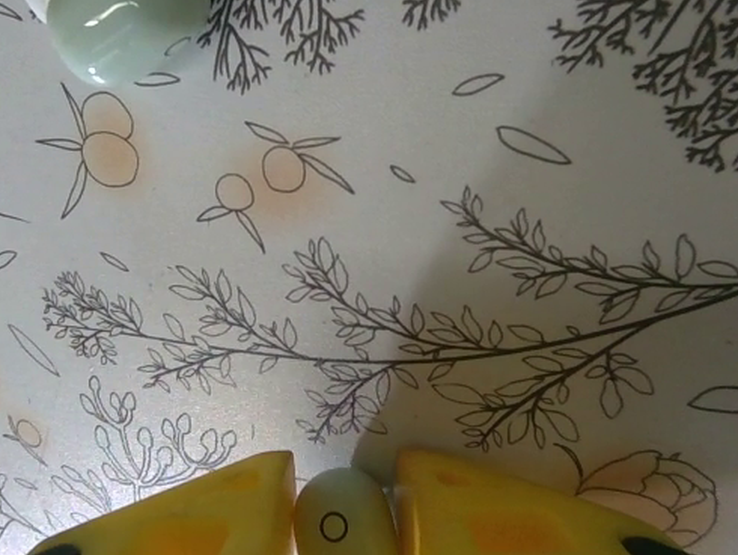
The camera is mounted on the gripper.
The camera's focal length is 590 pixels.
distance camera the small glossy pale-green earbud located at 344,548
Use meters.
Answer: 0.085 m
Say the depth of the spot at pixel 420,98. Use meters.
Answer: 0.072 m
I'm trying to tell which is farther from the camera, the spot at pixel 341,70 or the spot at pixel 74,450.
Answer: The spot at pixel 74,450
